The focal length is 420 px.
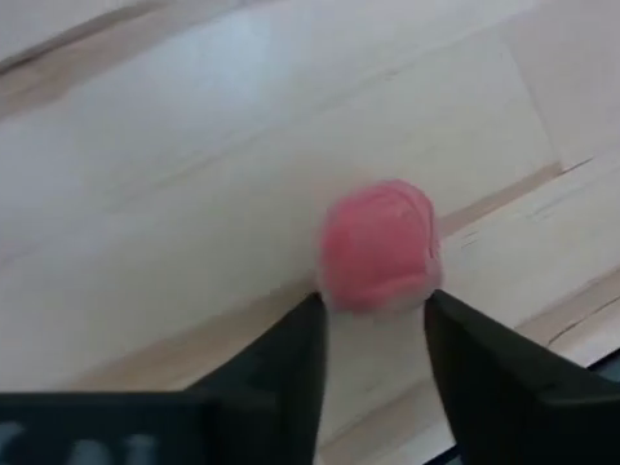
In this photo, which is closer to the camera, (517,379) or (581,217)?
(517,379)

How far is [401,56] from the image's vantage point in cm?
11.0

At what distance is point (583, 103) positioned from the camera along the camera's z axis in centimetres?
11.4

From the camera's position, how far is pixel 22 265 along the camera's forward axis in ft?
0.352

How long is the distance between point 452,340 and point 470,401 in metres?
0.012

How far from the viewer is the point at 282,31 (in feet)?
0.352

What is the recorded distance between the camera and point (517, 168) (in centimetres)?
11.4

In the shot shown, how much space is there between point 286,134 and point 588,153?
3.40 inches

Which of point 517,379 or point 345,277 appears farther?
point 345,277

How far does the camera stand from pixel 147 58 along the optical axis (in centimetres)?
10.6

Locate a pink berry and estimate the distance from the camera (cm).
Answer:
(379, 246), 10.7 cm

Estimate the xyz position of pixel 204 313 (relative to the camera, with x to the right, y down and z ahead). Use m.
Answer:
(-0.027, 0.021, 0.111)

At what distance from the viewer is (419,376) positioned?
11.6cm

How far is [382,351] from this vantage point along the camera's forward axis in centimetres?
11.5

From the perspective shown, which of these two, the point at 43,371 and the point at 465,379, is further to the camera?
the point at 43,371

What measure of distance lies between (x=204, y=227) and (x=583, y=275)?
0.109 metres

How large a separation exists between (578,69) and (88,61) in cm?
13.0

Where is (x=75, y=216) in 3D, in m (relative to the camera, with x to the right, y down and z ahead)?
(-0.058, -0.004, 0.107)
